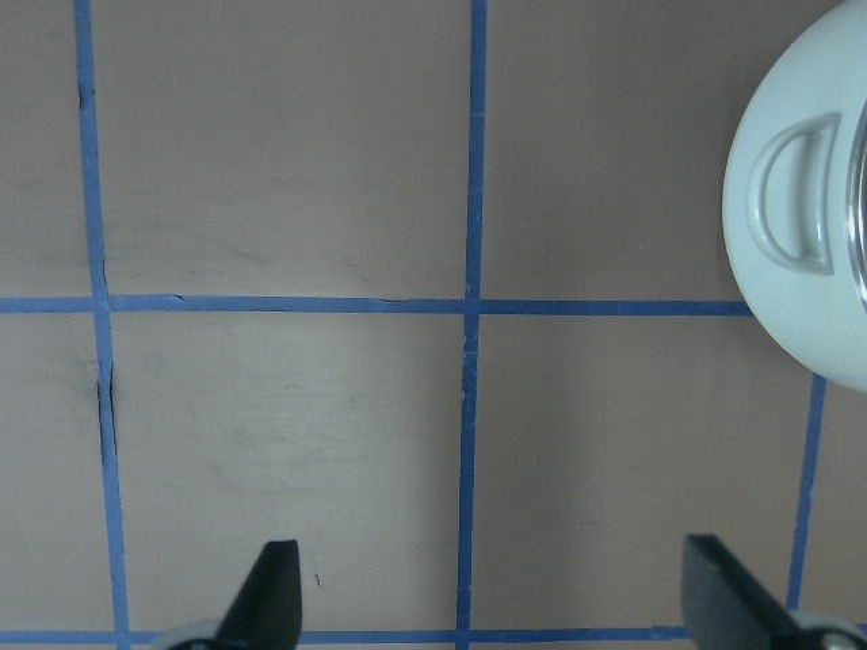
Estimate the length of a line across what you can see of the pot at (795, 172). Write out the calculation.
Actual span ≈ 18.0 cm
Opposite edges: (794, 42), (794, 356)
Apparent span = 356 − 42 = 314 px
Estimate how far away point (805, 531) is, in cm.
44.4
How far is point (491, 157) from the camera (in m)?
0.397
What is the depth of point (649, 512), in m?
0.438
